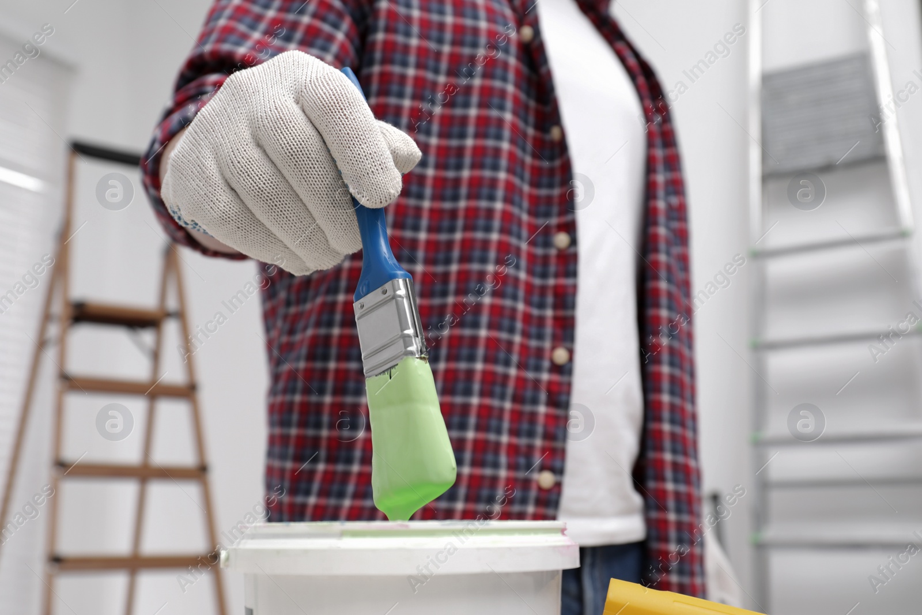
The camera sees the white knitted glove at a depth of 49.3 cm.
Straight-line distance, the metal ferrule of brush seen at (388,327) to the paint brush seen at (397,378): 2.3 cm.
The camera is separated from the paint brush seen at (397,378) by 48.0 cm.
